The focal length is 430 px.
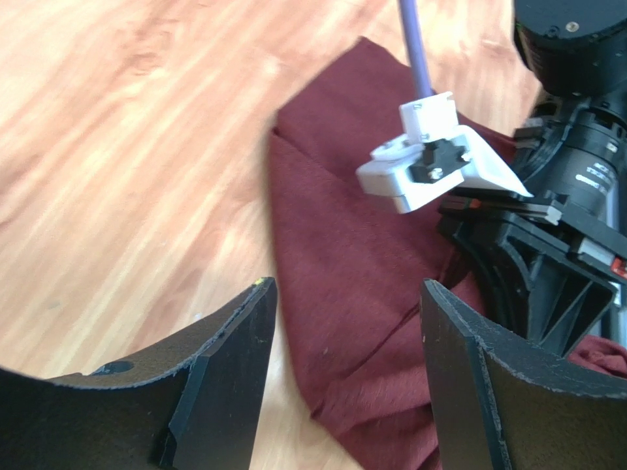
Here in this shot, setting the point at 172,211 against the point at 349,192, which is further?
the point at 349,192

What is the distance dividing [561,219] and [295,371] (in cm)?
15.7

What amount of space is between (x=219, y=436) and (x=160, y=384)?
32 millimetres

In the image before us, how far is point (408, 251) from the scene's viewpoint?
28.6 centimetres

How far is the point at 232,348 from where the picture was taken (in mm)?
97

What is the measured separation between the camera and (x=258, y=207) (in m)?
0.266

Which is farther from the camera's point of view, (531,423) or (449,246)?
(449,246)

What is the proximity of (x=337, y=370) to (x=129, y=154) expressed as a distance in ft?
0.563

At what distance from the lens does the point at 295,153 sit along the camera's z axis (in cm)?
29.2

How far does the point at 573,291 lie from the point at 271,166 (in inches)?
7.82

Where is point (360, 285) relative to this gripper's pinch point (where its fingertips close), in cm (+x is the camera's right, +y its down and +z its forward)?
(1.8, 1.1, 11.6)

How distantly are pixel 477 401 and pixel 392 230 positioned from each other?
213mm

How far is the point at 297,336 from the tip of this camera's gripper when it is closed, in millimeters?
100

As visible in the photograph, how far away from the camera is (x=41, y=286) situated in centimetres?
21.1

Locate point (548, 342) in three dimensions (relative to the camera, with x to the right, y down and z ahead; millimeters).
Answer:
(139, 63, 237)

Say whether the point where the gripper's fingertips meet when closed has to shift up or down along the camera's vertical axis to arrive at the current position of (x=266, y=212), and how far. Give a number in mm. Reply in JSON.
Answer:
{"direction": "up", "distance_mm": 34}

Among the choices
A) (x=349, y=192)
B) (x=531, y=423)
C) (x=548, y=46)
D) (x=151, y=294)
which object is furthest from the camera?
(x=349, y=192)

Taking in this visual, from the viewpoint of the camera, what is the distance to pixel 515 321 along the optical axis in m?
0.234

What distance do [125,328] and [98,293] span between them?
22 mm

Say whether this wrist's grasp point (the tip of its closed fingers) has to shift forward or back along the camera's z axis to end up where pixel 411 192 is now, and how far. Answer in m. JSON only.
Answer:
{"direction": "forward", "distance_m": 0.045}

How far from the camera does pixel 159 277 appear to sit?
0.230 m

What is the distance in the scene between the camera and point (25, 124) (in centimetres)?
24.2

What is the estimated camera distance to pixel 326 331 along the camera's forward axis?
24.6cm

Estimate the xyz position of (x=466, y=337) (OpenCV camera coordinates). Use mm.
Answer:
(34, 22, 90)

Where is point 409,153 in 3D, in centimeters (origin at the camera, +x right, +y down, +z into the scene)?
(4.6, -3.8, 19.8)

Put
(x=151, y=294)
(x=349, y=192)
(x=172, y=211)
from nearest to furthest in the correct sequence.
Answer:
(x=151, y=294) < (x=172, y=211) < (x=349, y=192)

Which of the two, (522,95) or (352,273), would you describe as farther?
(522,95)
